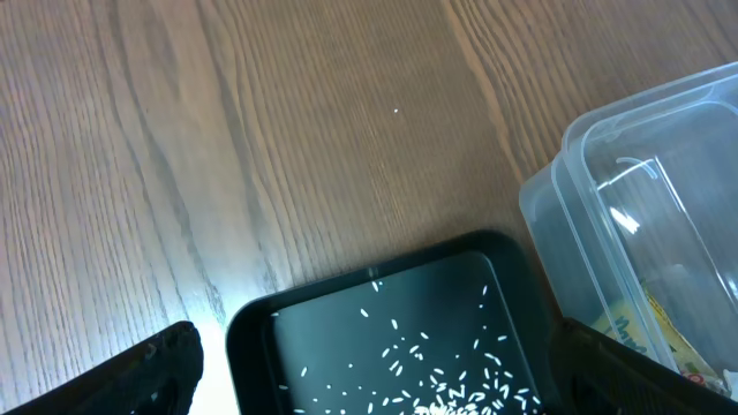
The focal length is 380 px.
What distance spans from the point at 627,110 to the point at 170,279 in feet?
0.984

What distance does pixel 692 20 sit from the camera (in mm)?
302

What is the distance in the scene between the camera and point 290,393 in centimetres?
25.0

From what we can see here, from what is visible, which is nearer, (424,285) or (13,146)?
(424,285)

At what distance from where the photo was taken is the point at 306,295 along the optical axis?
258 millimetres

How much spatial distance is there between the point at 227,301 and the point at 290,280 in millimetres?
46

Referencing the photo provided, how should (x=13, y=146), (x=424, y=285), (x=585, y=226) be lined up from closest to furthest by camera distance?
(x=585, y=226) → (x=424, y=285) → (x=13, y=146)

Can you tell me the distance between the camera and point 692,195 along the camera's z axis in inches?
10.71

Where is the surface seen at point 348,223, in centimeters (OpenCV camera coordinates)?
(-1.7, 1.0, 27.3)

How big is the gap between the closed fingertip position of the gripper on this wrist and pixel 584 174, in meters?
0.141

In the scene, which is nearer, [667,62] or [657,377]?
[657,377]

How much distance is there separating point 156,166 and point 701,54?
1.432 feet

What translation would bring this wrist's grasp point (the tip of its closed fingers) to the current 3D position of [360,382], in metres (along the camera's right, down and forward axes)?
(-0.007, 0.083, 0.156)

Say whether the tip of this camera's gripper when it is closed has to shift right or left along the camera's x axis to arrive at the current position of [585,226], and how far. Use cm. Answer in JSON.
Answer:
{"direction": "right", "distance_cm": 10.6}

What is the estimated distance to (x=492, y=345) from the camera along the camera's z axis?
25.5 centimetres

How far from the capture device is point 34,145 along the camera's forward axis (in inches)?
11.21

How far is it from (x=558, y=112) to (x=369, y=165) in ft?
0.499

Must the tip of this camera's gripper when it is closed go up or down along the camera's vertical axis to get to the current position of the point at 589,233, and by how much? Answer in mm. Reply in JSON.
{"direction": "up", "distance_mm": 22}

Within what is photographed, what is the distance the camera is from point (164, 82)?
11.57 inches

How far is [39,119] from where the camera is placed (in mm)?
289

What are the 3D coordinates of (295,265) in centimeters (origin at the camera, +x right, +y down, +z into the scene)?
(-5.4, 4.0, 26.7)

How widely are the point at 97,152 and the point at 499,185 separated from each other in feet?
1.004

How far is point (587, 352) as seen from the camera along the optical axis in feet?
0.246

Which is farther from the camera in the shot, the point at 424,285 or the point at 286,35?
the point at 286,35

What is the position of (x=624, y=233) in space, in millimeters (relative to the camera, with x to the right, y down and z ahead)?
(182, 18, 268)

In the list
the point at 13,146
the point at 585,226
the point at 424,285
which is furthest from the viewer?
the point at 13,146

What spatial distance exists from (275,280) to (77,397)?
0.679 ft
